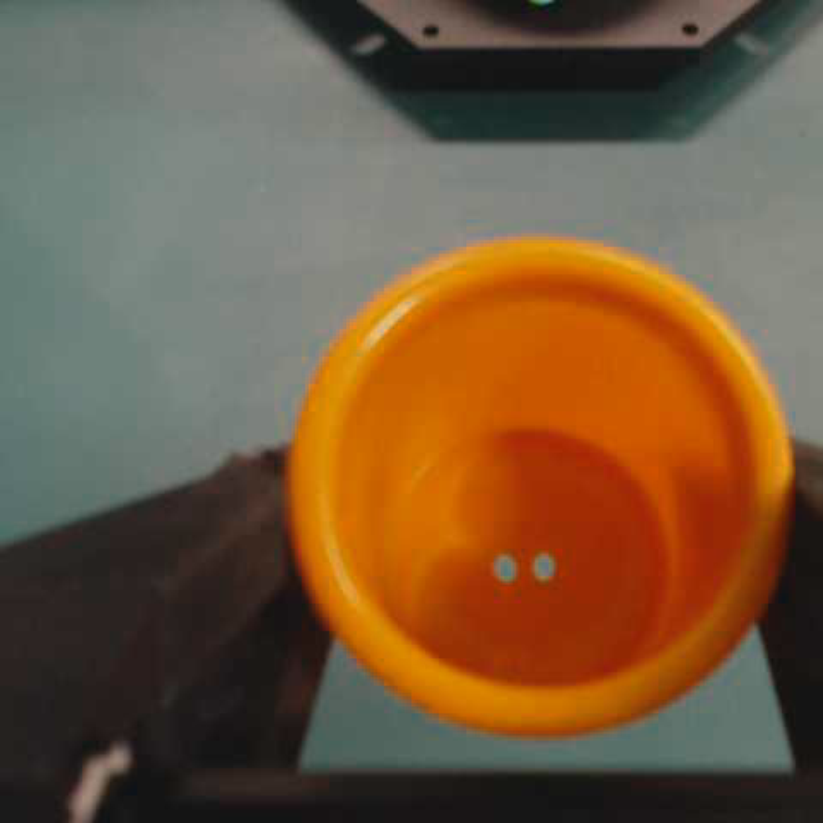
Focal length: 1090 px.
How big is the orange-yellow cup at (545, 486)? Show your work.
Physical span ≈ 5.4 cm
Endpoints: (290, 486), (789, 486)
Apparent span = 789 - 290 = 499 px
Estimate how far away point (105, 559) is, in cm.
9.3
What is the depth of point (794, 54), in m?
0.36
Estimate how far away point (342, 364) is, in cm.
12.3
